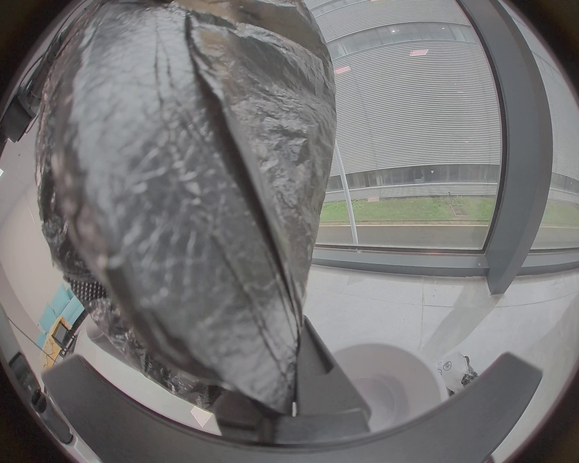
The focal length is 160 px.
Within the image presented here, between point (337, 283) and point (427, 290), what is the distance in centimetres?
33.4

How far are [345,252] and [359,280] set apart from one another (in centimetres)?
14.0

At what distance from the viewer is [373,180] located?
1.502ft

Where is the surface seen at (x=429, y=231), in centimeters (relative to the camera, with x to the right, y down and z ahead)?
(49.6, -0.5, 44.0)

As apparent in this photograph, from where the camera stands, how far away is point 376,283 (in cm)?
52.1

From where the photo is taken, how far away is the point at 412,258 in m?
0.485

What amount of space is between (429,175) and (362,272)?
427 millimetres

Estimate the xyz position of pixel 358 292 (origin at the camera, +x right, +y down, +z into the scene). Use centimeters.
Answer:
(25.0, 22.0, 52.4)

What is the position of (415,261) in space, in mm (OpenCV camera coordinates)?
(456, 105, 472)

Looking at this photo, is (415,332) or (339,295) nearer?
(415,332)

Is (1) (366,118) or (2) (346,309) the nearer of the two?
(1) (366,118)

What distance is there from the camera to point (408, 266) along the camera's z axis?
472 millimetres

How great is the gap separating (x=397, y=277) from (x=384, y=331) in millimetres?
217

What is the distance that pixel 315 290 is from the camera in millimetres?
608

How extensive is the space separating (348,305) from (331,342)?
0.140 metres

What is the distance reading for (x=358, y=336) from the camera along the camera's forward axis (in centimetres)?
39.8

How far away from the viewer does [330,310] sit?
0.508m

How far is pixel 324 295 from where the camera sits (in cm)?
57.1

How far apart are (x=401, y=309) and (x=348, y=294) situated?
0.191m

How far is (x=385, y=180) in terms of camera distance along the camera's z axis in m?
0.440

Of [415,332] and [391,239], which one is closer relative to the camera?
[415,332]
